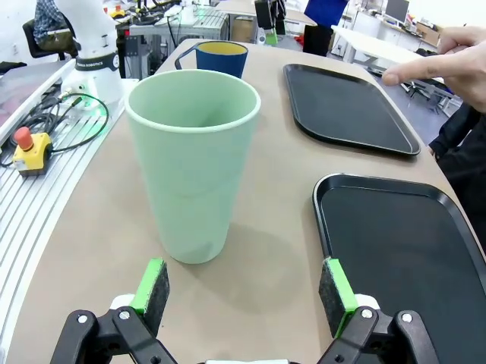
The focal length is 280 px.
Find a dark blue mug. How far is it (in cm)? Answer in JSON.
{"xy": [215, 58], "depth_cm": 35.2}
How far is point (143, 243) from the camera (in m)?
0.27
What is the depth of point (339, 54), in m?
3.93
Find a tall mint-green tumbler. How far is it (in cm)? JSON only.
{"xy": [193, 172], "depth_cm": 16.2}
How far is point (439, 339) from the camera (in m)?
0.21
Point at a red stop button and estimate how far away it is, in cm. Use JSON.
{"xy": [25, 139], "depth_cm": 42.9}
